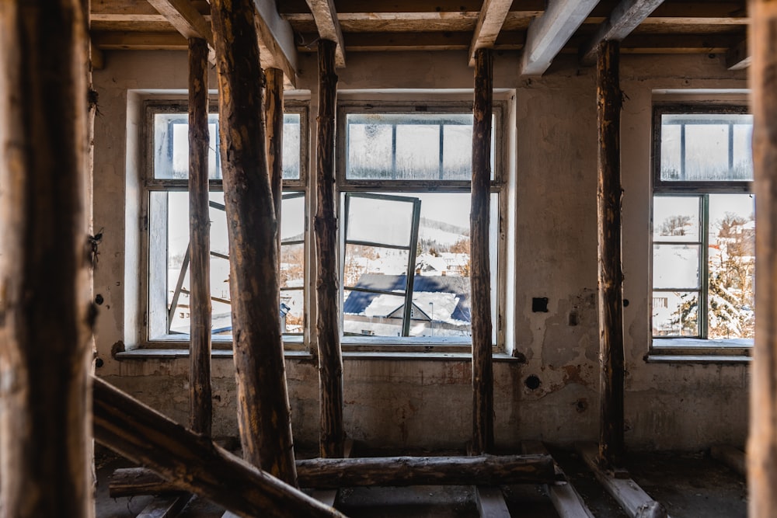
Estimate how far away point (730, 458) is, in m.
3.219
